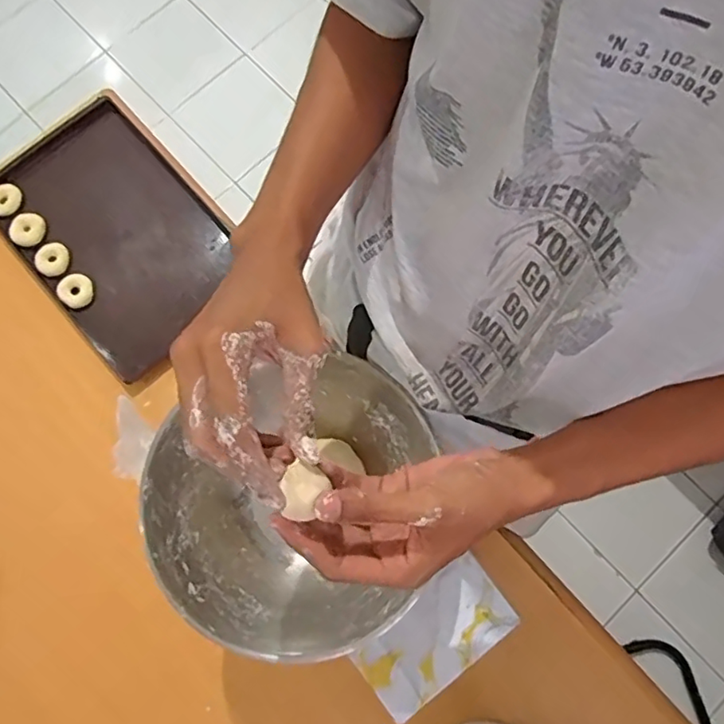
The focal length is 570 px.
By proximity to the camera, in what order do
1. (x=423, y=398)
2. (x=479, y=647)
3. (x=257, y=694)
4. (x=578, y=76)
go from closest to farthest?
(x=578, y=76), (x=423, y=398), (x=479, y=647), (x=257, y=694)

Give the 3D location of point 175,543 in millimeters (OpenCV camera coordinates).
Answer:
(-170, 166, 520)

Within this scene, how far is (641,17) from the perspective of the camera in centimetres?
19.1

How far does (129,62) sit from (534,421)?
168.3cm

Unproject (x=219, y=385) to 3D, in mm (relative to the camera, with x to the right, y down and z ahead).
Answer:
(-79, 13, 315)

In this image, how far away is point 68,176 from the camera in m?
0.82

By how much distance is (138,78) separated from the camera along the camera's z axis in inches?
63.01

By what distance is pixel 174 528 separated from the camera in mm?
524

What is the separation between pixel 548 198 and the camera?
0.28m

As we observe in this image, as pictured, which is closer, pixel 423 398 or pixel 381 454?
pixel 423 398

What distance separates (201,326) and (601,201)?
21.3 centimetres

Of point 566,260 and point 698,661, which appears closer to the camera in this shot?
point 566,260

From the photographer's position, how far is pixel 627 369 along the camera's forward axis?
1.052 ft

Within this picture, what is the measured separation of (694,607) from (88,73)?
219.7cm

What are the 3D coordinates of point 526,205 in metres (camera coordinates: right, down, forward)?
(0.082, -0.078, 0.287)

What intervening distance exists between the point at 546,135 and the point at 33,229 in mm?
766

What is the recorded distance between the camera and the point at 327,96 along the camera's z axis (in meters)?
0.39

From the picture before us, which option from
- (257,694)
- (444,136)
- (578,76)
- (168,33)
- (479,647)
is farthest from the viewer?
(168,33)

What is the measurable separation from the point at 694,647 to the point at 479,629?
1064 millimetres

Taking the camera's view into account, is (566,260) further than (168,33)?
No

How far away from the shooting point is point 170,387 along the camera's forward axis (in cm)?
77.0

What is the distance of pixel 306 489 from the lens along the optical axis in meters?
0.33

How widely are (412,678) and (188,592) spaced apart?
233mm
